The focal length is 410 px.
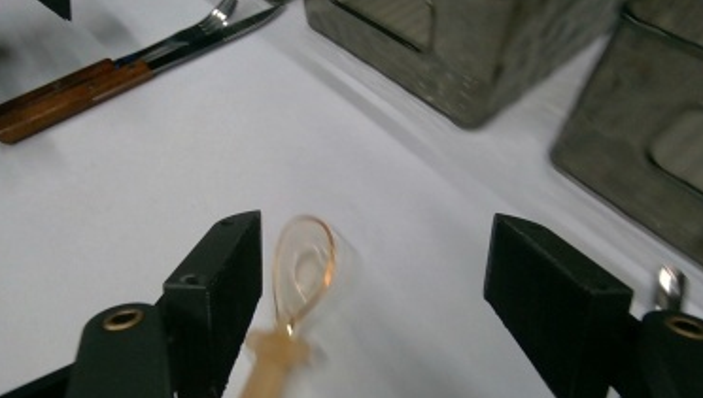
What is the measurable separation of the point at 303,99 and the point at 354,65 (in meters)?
0.041

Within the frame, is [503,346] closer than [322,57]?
Yes

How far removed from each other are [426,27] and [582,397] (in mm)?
171

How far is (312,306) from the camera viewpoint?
0.564 ft

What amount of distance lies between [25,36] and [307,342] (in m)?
0.335

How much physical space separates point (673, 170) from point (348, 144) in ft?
0.455

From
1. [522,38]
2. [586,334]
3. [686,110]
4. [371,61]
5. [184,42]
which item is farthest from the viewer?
[184,42]

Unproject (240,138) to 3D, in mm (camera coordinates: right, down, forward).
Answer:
(-63, -34, 230)

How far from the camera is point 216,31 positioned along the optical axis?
0.284 meters

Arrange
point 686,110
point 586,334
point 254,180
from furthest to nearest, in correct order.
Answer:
point 254,180
point 686,110
point 586,334

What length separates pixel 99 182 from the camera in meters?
0.221

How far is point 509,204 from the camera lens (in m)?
0.193

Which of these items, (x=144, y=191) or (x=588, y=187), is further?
(x=144, y=191)

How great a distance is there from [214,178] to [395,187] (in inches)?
3.76

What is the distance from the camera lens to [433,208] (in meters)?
0.195

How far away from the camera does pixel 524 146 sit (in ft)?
0.694

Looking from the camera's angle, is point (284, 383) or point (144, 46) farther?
point (144, 46)

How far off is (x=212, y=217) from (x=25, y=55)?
22.9 centimetres

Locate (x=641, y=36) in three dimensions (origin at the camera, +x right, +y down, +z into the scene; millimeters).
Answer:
(97, -54, 142)

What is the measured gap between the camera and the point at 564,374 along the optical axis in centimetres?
7.4

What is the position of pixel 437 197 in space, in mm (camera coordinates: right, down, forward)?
(41, -1, 198)

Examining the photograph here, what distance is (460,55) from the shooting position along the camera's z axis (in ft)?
0.629

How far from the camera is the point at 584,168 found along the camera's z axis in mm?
188
